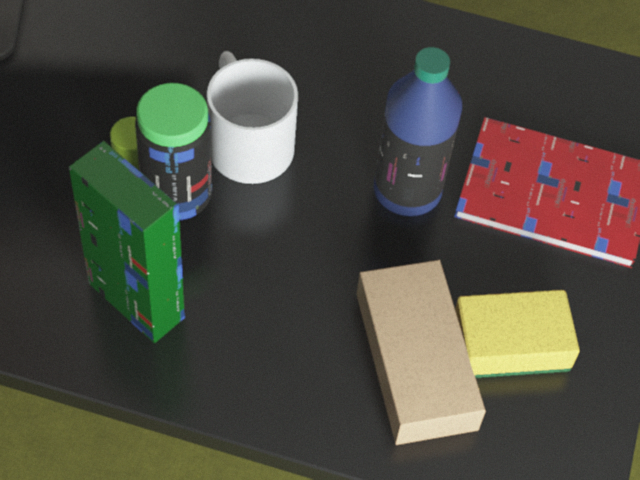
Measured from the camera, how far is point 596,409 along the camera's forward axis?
124.4cm

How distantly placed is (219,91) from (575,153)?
14.35 inches

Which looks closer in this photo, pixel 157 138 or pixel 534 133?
pixel 157 138

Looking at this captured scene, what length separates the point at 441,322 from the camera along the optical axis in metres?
1.236

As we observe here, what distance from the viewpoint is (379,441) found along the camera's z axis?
3.987ft

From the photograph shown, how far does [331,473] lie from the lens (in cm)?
119.9

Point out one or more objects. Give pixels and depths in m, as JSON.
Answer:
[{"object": "box", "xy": [129, 240], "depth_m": 1.130}, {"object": "jar", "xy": [176, 145], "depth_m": 1.223}]

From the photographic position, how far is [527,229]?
1331mm

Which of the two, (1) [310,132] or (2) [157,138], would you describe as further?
(1) [310,132]

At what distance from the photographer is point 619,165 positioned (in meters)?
1.379

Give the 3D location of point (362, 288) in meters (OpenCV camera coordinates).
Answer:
(0.039, 0.045, 1.259)

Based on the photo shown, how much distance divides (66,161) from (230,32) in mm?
235

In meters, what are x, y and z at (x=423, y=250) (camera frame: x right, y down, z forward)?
(0.100, 0.010, 1.325)

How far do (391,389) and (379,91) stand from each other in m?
0.366

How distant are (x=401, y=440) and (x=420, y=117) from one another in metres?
0.288

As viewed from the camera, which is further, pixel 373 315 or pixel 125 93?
pixel 125 93

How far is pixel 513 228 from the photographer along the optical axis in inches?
52.61

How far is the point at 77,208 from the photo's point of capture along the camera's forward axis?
3.849ft
